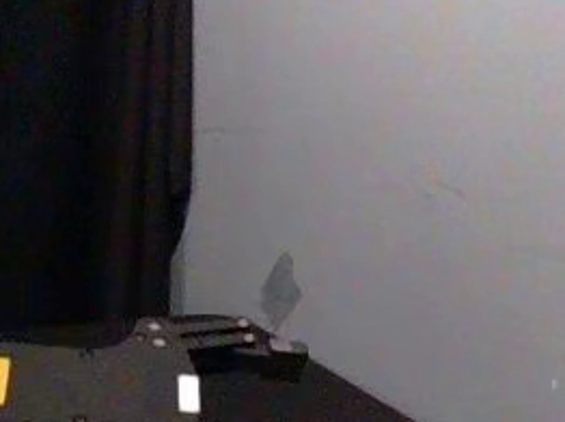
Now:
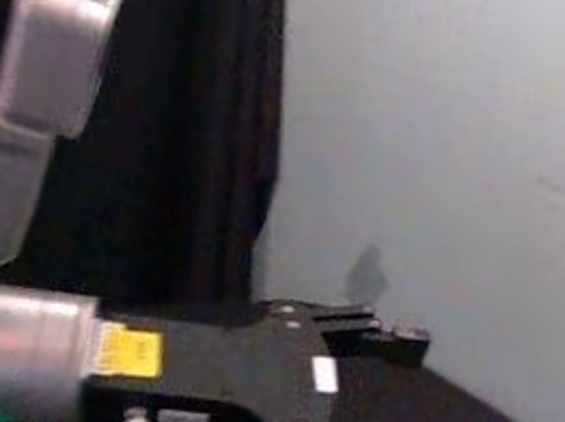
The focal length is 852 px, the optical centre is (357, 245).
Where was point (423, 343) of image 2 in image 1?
[301, 356]
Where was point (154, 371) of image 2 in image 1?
[1, 398]
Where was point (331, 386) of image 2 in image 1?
[194, 406]
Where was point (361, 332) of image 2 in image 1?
[233, 347]
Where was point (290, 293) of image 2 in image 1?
[205, 308]
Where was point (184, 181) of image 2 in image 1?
[94, 196]
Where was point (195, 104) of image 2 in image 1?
[102, 116]
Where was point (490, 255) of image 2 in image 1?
[396, 261]
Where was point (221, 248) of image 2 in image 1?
[134, 263]
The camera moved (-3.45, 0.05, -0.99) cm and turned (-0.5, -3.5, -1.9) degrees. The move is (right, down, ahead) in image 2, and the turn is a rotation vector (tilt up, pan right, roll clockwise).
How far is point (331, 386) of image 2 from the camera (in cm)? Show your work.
In image 1: (194, 406)
Lens distortion: small
With the camera's turn undone = (194, 406) rotated by (0.5, 3.5, 1.9) degrees = (243, 392)
Disparity in x = 243 - 331 = -88 px
Pixels from centre = 243 - 357 = -114 px
Depth = (focal length * move right - pixels from centre * move ahead) / disparity = (852 * (-3.45) - (-114) * (-0.99)) / (-88) = (-2939.4 - 112.86) / (-88) = -3052.26 / (-88) = 34.7 cm
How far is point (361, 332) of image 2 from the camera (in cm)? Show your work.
In image 1: (233, 347)
Lens distortion: small
With the camera's turn undone = (233, 347) rotated by (0.5, 3.5, 1.9) degrees = (283, 335)
Disparity in x = 283 - 361 = -78 px
Pixels from centre = 283 - 357 = -74 px
Depth = (focal length * move right - pixels from centre * move ahead) / disparity = (852 * (-3.45) - (-74) * (-0.99)) / (-78) = (-2939.4 - 73.26) / (-78) = -3012.66 / (-78) = 38.6 cm
